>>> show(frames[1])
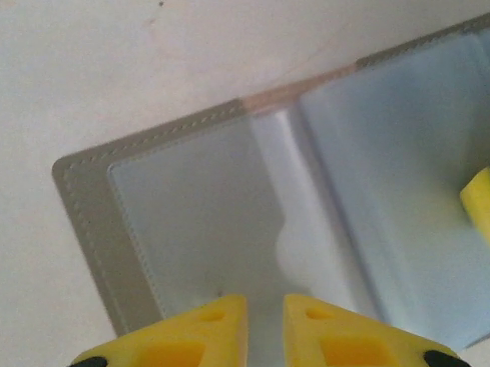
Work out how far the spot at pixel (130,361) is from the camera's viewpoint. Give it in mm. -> 64
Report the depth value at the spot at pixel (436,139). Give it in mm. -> 129
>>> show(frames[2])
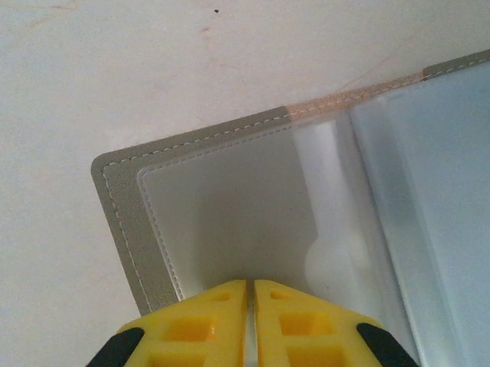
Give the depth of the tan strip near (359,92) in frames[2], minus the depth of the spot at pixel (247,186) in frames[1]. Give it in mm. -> -39
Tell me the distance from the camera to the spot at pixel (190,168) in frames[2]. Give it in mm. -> 95
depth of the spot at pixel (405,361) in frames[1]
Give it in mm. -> 61
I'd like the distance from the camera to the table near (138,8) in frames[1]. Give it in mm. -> 131
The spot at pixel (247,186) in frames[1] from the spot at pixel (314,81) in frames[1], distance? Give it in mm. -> 42
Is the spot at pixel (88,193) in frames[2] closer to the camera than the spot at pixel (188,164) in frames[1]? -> yes
